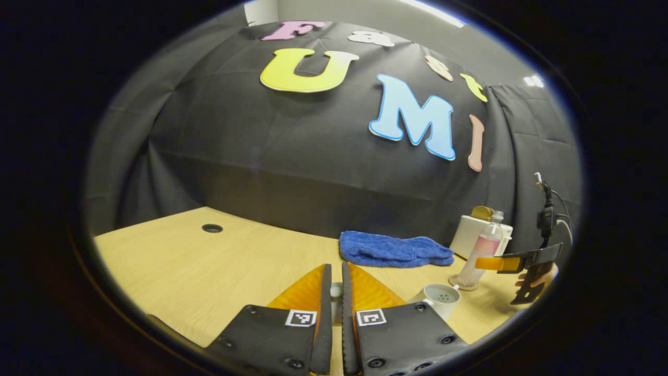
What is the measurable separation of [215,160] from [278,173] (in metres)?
0.243

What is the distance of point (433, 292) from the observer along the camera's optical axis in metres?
0.176

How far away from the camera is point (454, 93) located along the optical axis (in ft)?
1.759

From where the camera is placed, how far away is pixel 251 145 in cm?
46.2

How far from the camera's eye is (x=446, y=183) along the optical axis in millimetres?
554

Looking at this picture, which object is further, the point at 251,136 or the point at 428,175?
the point at 428,175

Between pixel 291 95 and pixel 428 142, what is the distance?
0.525 m

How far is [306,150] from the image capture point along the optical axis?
1.605 feet

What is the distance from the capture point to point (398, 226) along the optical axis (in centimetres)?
55.3

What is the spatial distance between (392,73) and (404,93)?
134 millimetres

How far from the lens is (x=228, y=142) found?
0.449 meters

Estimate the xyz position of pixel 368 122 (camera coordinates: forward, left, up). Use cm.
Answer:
(50.7, -11.3, 26.3)

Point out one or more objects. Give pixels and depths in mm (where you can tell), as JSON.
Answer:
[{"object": "open teapot", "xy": [441, 298], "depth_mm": 160}, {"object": "lid", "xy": [336, 290]}]

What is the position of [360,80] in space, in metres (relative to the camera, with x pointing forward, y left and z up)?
(0.496, -0.099, 0.481)

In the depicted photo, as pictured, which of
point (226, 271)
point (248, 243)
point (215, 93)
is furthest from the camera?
point (215, 93)

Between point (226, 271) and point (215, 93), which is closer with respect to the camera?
point (226, 271)

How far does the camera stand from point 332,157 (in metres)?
0.502

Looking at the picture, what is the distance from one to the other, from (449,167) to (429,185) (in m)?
0.141
